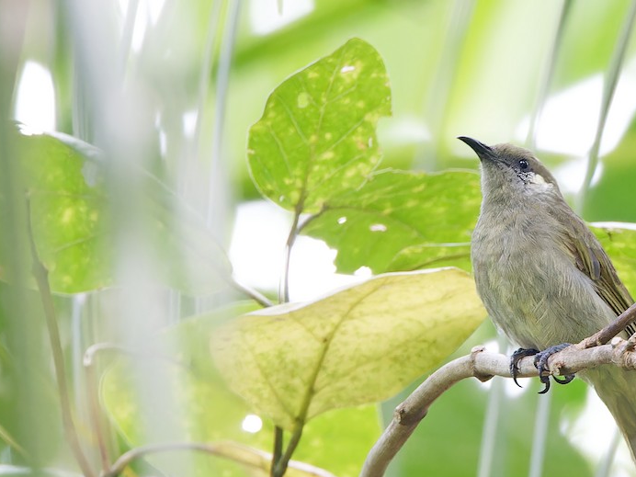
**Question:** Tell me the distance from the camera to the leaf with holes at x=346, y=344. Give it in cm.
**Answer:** about 47.7 centimeters

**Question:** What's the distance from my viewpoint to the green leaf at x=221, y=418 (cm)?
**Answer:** about 53.5 centimeters

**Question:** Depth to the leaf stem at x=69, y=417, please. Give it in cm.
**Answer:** about 43.2 centimeters

